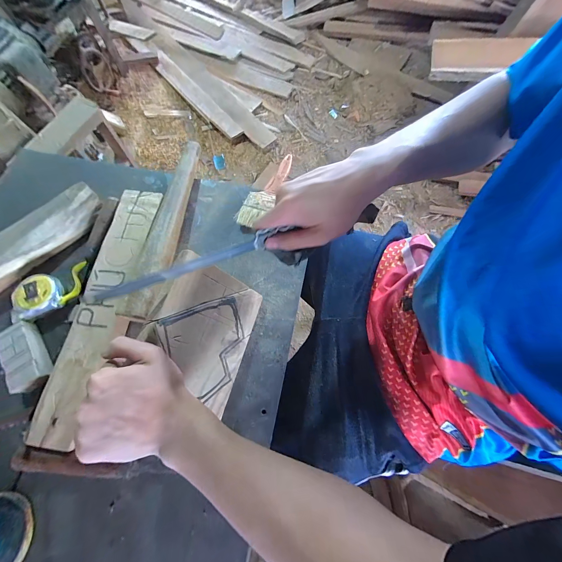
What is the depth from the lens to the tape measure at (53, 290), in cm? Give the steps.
Opposite edges: (10, 299), (86, 269)
Physical size across the line of sight ~ 13.5 cm
Apparent size = sqrt((86 - 10)**2 + (299 - 269)**2) = 82 px
Focal length ~ 250 px
Distance from the camera = focal length * physical size / apparent size = 250 * 13.5 / 82 = 41.2 cm
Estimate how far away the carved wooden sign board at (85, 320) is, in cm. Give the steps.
Opposite edges: (151, 192), (48, 449)
Physical size across the line of sight ~ 42.5 cm
Apparent size = sqrt((151 - 48)**2 + (449 - 192)**2) = 277 px
Distance from the camera = focal length * physical size / apparent size = 250 * 42.5 / 277 = 38.4 cm
